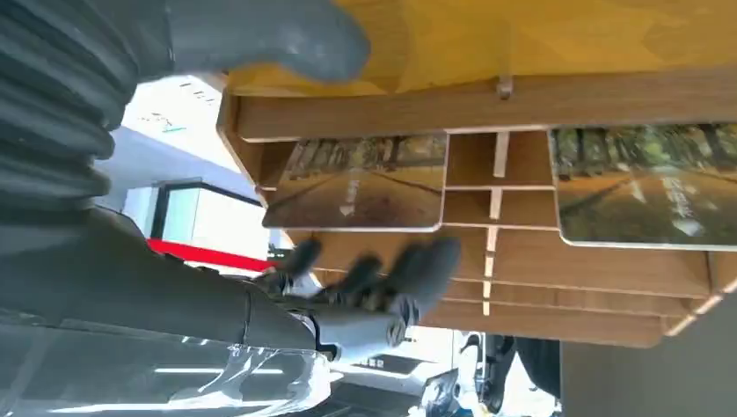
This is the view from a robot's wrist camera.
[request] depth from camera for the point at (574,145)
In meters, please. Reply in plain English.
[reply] Looking through the camera, the point at (574,145) is about 0.108 meters away.
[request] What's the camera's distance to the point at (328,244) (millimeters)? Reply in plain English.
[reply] The z-distance from the camera to the point at (328,244) is 222 millimeters.
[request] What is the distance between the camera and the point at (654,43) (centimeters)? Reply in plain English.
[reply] From the lens, the point at (654,43) is about 10.7 centimeters away.
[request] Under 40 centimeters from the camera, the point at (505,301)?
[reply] Yep.
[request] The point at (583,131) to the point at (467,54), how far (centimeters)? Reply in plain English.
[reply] From the point at (583,131) to the point at (467,54) it is 4.3 centimeters.
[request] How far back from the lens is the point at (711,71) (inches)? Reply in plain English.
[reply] In this image, the depth of the point at (711,71) is roughly 4.0 inches.
